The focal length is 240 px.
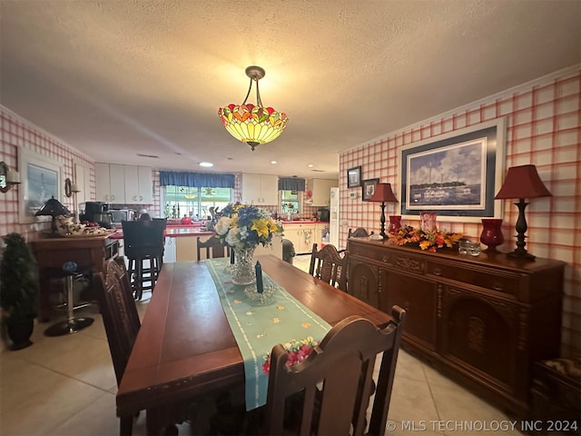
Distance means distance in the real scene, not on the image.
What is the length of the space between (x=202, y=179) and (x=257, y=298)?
17.8ft

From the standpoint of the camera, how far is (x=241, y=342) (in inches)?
37.2

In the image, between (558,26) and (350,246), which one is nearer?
(558,26)

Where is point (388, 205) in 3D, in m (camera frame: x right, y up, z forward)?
(1.25, 0.16, 3.06)

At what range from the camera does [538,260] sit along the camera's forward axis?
1652 millimetres

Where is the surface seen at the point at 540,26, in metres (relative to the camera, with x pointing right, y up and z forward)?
(1.27, 0.97, 1.21)

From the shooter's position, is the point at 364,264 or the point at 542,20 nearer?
the point at 542,20

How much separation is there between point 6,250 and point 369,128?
3.73 meters

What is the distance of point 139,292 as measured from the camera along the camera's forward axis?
324cm

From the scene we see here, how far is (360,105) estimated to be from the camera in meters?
2.17

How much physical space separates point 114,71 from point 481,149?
292 centimetres

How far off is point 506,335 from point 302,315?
1378 mm

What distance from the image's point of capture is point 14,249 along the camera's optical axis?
2.12m

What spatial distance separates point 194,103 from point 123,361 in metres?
1.97

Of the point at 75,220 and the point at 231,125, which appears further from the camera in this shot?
the point at 75,220

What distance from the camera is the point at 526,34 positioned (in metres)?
1.26

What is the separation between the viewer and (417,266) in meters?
2.03

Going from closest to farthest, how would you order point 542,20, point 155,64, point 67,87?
point 542,20 < point 155,64 < point 67,87

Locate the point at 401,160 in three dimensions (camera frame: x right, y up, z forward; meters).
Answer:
(1.30, 0.68, 2.80)

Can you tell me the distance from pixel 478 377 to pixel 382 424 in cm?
134

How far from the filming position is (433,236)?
2.07 m

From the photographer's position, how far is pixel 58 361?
6.42ft

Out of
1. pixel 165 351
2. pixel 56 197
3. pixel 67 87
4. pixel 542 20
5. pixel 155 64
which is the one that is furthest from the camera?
pixel 56 197
